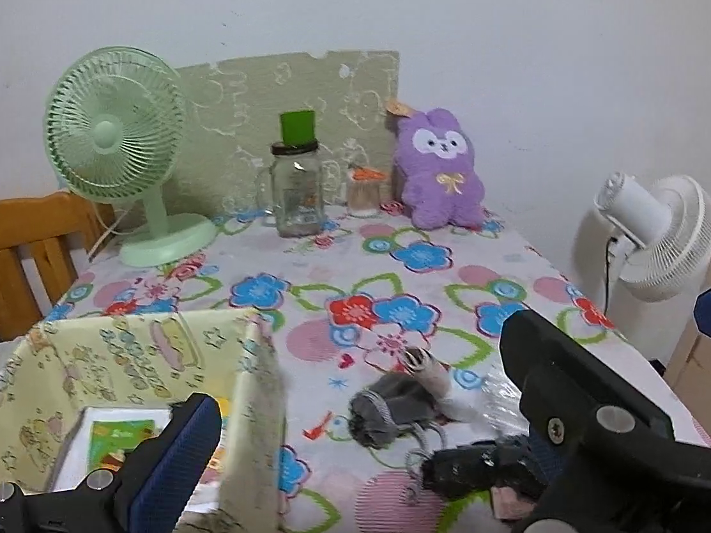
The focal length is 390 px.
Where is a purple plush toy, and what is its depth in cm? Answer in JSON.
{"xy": [434, 156], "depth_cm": 59.8}
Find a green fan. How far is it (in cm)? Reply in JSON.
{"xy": [114, 110], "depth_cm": 37.1}
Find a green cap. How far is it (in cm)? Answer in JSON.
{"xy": [296, 124], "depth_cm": 52.1}
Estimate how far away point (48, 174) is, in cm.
56.7
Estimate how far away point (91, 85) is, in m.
0.348
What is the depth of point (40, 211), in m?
0.571
